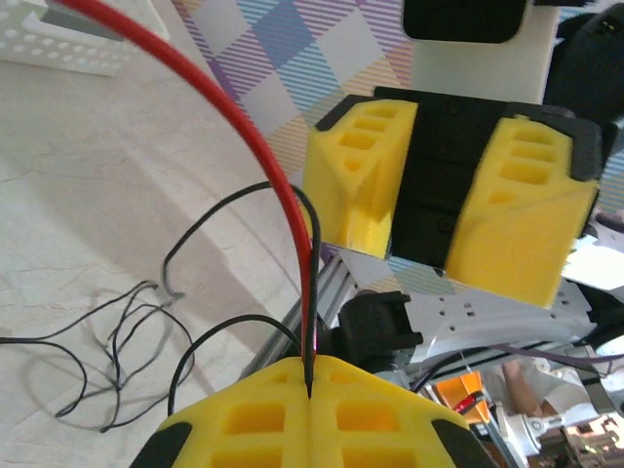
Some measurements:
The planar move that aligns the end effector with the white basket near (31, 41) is twenty-two centimetres left and eight centimetres up.
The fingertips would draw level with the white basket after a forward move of twenty-seven centimetres.
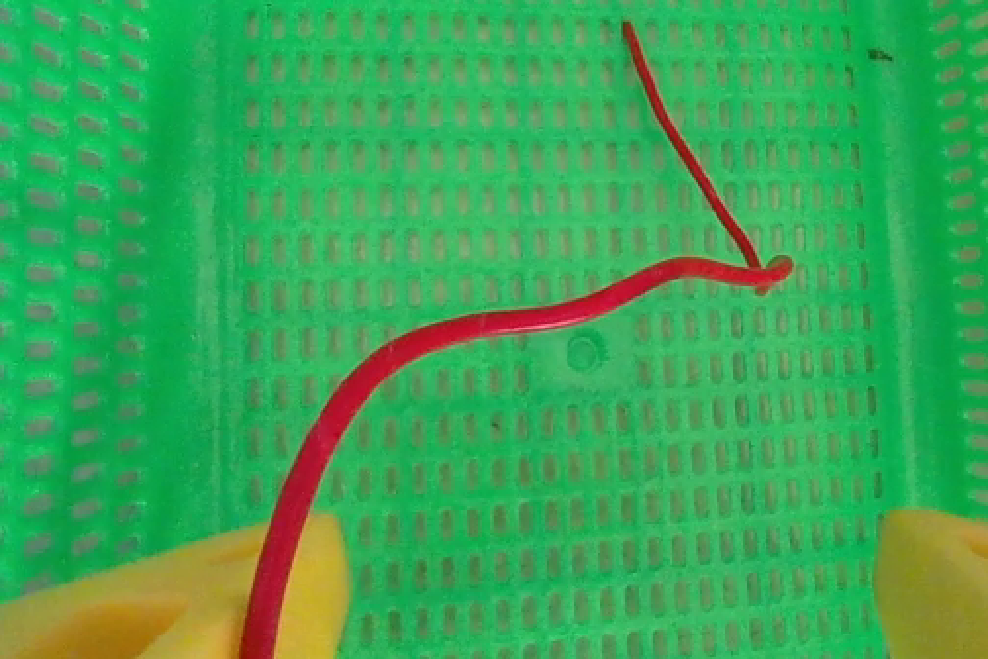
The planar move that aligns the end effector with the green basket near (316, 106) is seven centimetres left and two centimetres up.
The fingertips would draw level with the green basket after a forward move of thirteen centimetres.
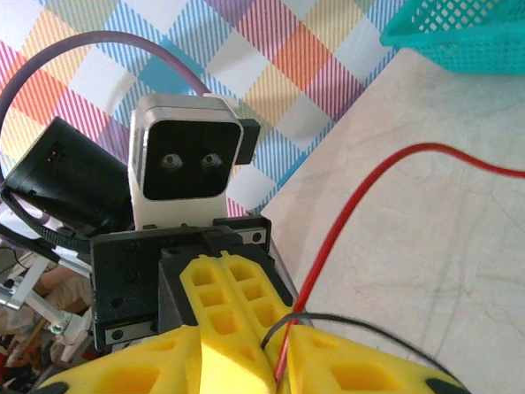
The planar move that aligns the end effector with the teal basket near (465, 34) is twenty-one centimetres right and eight centimetres up.
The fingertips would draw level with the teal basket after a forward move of thirty centimetres.
